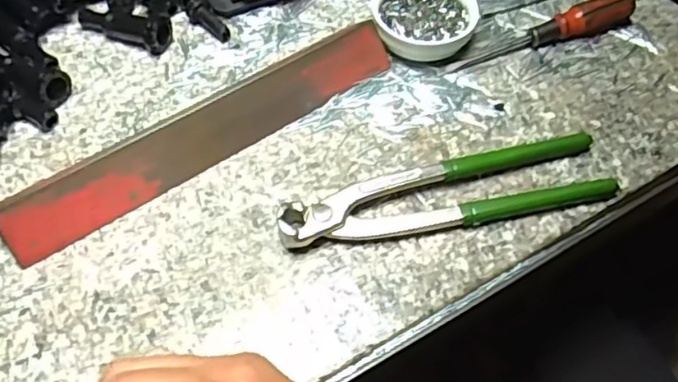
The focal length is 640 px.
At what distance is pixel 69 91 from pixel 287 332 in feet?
0.731

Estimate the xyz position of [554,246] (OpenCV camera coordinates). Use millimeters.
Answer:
(126, 32, 376)

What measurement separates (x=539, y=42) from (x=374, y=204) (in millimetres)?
182

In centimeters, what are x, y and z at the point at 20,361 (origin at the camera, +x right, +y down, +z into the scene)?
(-16.0, 8.6, 32.8)

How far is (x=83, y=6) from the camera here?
47.4cm

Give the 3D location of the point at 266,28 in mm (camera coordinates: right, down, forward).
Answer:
(-53, -119, 466)

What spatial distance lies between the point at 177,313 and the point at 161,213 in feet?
0.212

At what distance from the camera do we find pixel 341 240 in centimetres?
36.5

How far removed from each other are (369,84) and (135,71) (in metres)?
0.161

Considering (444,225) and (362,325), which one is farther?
(444,225)

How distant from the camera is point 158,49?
0.447 meters

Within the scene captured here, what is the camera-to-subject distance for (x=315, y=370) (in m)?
0.328

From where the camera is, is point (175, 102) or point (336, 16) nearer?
point (175, 102)

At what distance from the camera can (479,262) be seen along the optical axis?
36.3 cm

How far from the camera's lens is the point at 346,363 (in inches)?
13.07

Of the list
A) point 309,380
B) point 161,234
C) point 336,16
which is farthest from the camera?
point 336,16

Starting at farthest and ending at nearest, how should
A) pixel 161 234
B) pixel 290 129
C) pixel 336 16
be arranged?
pixel 336 16, pixel 290 129, pixel 161 234

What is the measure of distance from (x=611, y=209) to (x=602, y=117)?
6.9 centimetres

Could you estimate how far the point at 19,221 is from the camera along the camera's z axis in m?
0.353

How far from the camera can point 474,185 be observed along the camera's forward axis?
392 mm

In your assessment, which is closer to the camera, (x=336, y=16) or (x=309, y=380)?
(x=309, y=380)

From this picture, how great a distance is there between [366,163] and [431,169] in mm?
43

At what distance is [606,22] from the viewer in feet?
1.516
